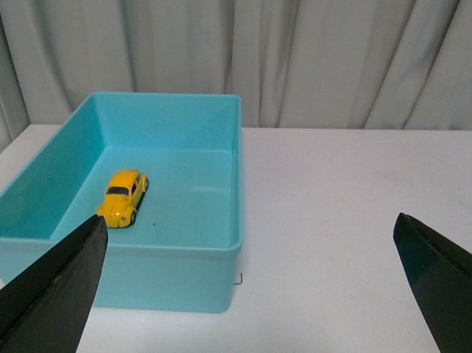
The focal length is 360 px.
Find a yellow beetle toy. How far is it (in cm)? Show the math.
Pixel: (124, 198)
Endpoints: (109, 228), (134, 170)
Size in pixels = sqrt((134 - 109)**2 + (228 - 170)**2) = 63 px
True size ~ 8.1 cm
Distance = focal length * true size / size in pixels = 360 * 8.1 / 63 = 46.3 cm
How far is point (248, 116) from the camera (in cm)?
65.6
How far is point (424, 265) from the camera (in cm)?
8.8
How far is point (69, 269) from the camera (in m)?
0.079
